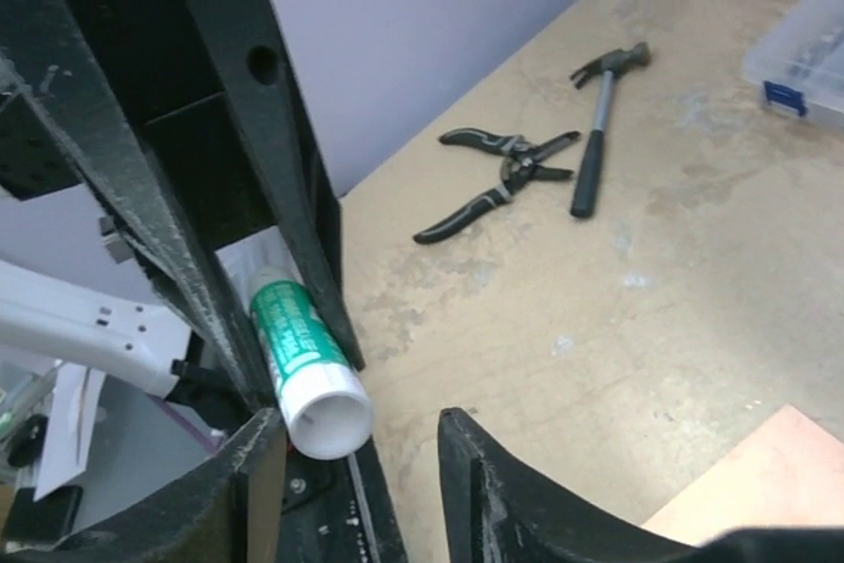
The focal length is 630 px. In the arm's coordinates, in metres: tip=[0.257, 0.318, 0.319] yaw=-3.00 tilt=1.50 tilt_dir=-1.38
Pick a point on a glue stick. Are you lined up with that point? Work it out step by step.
Glue stick: at (320, 394)
Going straight down, the gripper lands at: (361, 463)
Offset right in the picture ≈ 0.007 m (as if seen from straight overhead; perspective puts the point's pixel left of the landing spot)
Offset up in the picture ≈ 0.004 m
Picture right, in the arm's axes = (cos(yaw), sin(yaw)) = (cos(-3.00), sin(-3.00)) = (-0.990, -0.141)
Picture up, in the arm's axes = (-sin(yaw), cos(yaw)) = (0.141, -0.990)
Move = offset right × picture right + offset up × picture up = 0.007 × (-0.990, -0.141) + 0.004 × (0.141, -0.990) = (-0.006, -0.005) m
Goal = tip + move = (0.257, 0.318) + (-0.006, -0.005) = (0.251, 0.313) m
Length of the move = √((-0.006)² + (-0.005)²) = 0.008 m
Lined up (within 0.02 m)? 0.008 < 0.02, so yes
